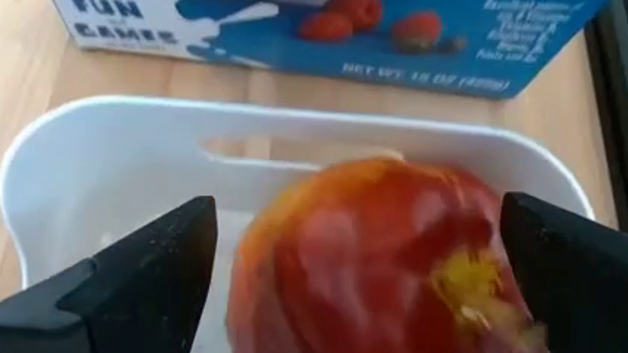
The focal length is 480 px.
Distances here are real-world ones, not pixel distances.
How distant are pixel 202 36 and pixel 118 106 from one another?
0.09 m

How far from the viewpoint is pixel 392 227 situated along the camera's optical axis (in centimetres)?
9.7

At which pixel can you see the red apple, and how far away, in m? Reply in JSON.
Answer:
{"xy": [385, 263], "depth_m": 0.094}

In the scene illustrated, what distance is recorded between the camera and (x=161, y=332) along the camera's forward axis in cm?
8.0

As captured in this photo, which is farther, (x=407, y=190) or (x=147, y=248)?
(x=407, y=190)

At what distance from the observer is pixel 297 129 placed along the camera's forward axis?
4.33 inches

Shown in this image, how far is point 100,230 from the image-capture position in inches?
5.99

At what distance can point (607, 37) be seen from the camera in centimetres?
21.4

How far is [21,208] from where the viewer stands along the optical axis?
0.11m

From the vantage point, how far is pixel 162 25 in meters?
0.18

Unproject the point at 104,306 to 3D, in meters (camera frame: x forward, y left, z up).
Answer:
(0.063, 0.027, -0.017)

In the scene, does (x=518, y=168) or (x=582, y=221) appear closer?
(x=582, y=221)

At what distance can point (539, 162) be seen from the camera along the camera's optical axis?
0.11m

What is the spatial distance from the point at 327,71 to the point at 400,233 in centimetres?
11.7

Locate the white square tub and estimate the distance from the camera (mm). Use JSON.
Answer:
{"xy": [132, 119], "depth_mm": 114}

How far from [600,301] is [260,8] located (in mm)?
134

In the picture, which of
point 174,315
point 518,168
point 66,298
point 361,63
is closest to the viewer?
point 66,298

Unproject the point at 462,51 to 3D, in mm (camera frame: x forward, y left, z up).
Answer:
(176, -55, 47)

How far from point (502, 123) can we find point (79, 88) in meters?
0.18
